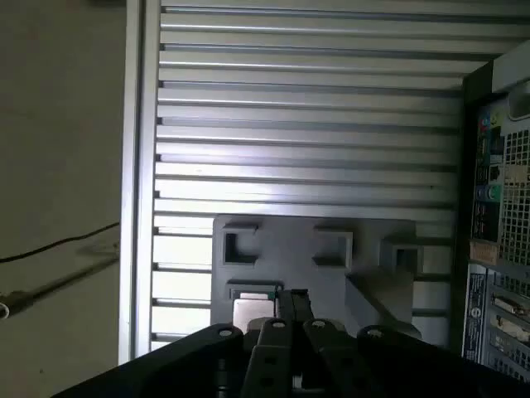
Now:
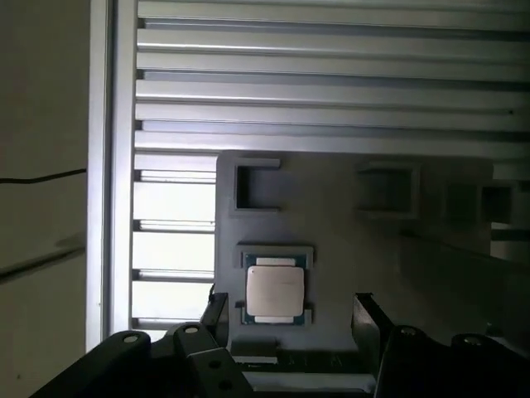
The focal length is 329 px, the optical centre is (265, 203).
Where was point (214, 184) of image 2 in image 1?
[211, 237]
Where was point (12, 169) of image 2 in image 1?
[36, 183]
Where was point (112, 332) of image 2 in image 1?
[137, 342]
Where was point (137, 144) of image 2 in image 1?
[155, 208]
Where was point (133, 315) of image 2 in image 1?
[152, 330]
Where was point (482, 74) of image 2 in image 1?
[409, 158]
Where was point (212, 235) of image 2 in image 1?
[210, 275]
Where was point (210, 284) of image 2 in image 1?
[208, 310]
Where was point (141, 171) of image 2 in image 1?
[158, 227]
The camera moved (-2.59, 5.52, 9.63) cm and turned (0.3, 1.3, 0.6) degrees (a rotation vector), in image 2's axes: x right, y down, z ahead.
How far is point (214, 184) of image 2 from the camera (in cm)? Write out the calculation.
Same point in image 1: (211, 237)
Lens distortion: small
Without the rotation = (211, 237) rotated by (-0.3, -1.3, -0.6) degrees = (204, 239)
Parallax in y = 239 - 184 = 55 px
Pixels from centre = 239 - 203 = 36 px
Depth = (focal length * move down - pixels from centre * move ahead) / parallax = (329 * 5.52 - 36 * 9.63) / 55 = (1816.08 - 346.68) / 55 = 1469.4 / 55 = 26.7 cm
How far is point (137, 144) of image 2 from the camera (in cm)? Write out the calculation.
Same point in image 1: (155, 208)
Lens distortion: small
Without the rotation = (155, 208) rotated by (-0.3, -1.3, -0.6) degrees = (147, 211)
Parallax in y = 211 - 144 = 67 px
Pixels from centre = 211 - 203 = 8 px
Depth = (focal length * move down - pixels from centre * move ahead) / parallax = (329 * 5.52 - 8 * 9.63) / 67 = (1816.08 - 77.04) / 67 = 1739.04 / 67 = 26.0 cm
